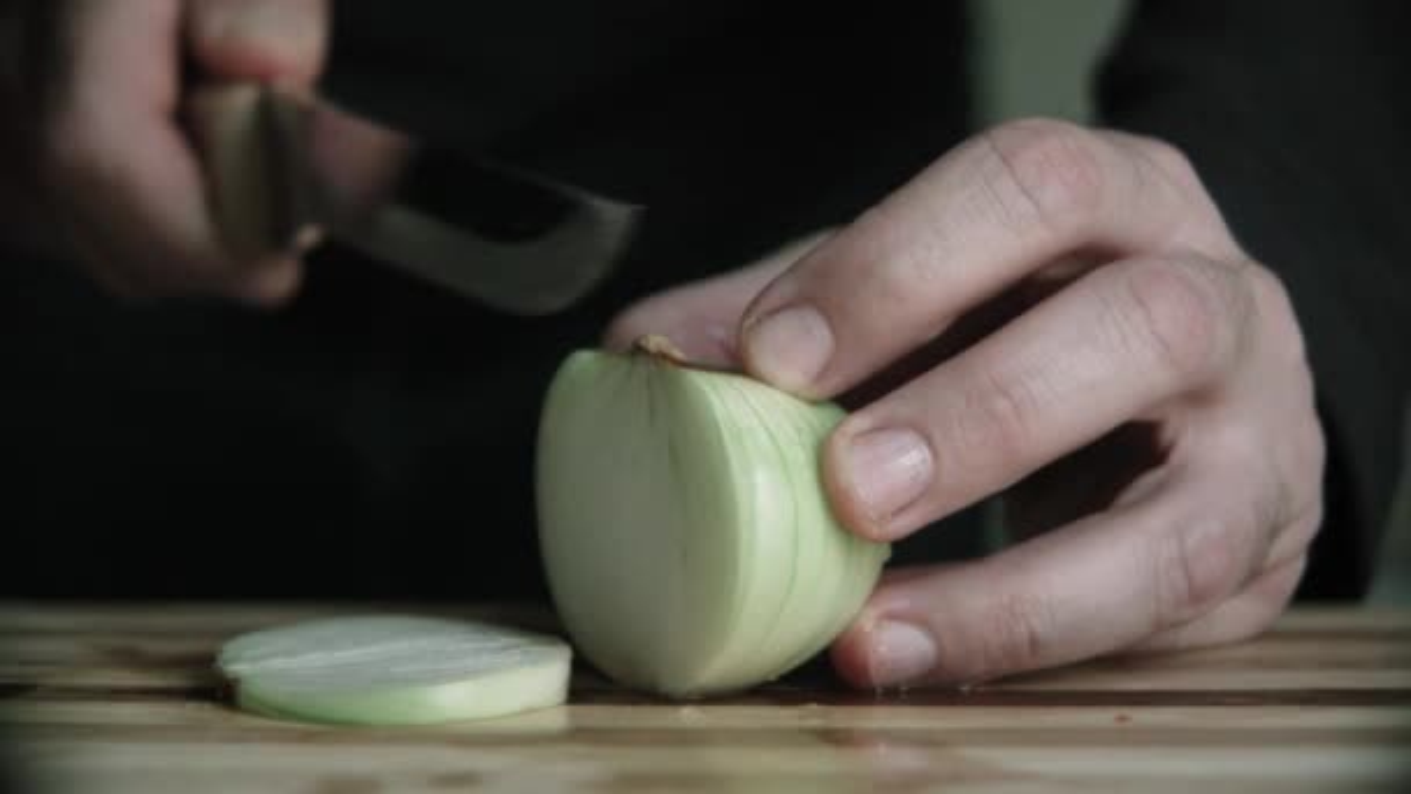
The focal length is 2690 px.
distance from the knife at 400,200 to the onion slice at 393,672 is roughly 16.9 centimetres
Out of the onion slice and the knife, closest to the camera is the onion slice.
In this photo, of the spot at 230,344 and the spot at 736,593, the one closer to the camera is the spot at 736,593.
